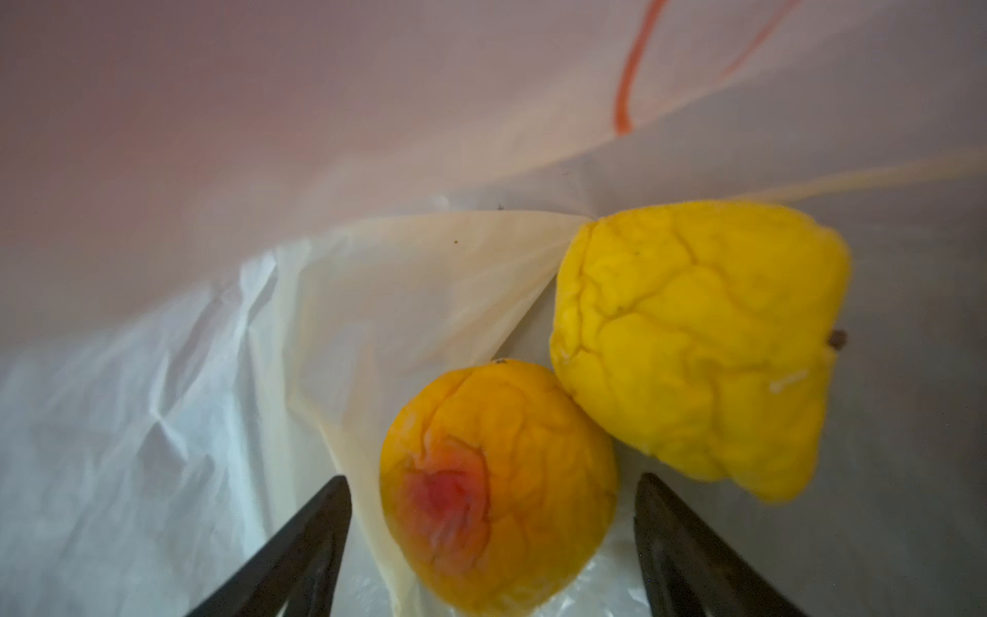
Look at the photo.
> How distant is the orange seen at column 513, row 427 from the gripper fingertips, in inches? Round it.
1 inch
